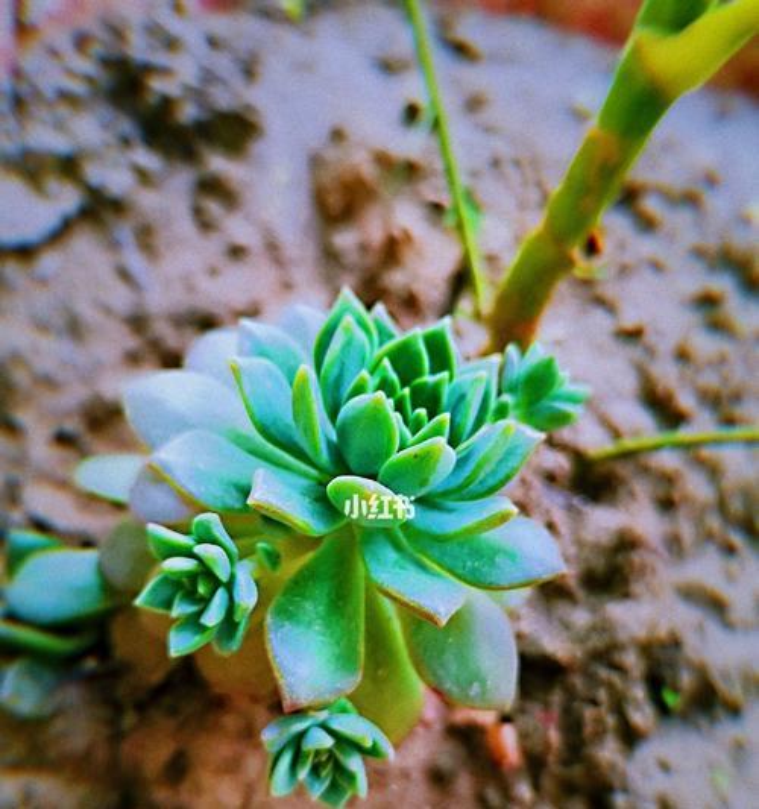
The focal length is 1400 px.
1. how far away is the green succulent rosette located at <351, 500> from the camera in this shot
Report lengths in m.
0.256
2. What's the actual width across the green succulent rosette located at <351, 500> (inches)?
3.4
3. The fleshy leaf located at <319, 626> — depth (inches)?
10.2
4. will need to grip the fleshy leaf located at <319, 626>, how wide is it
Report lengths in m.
0.018
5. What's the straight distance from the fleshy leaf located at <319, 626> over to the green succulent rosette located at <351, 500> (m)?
0.025
